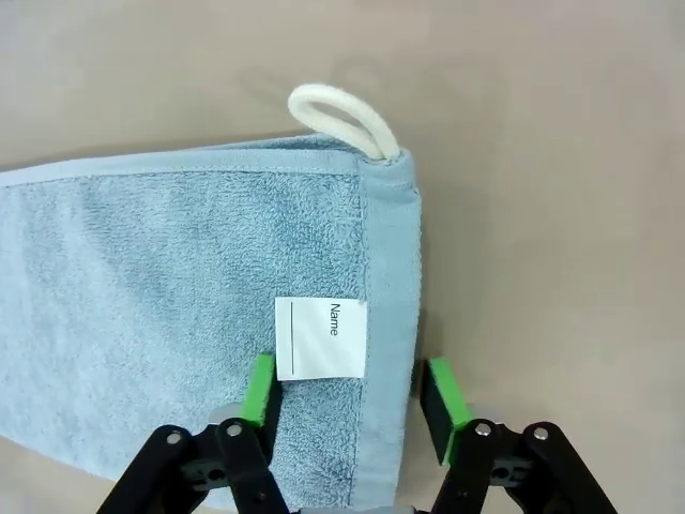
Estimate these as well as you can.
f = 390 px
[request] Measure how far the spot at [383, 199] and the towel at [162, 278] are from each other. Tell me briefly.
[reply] 9.5 cm
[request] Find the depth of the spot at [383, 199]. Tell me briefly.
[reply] Looks like 12.4 cm.
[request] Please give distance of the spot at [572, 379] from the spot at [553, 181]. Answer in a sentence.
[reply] The distance is about 8.6 cm.
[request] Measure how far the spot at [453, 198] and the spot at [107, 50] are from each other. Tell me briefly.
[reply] Estimated: 15.9 cm.
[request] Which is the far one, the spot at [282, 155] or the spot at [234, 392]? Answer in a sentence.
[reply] The farther one is the spot at [234, 392].
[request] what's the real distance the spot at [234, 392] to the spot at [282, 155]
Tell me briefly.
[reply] About 9.8 cm.
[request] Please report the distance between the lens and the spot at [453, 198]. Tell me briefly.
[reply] Looks like 13.4 cm.
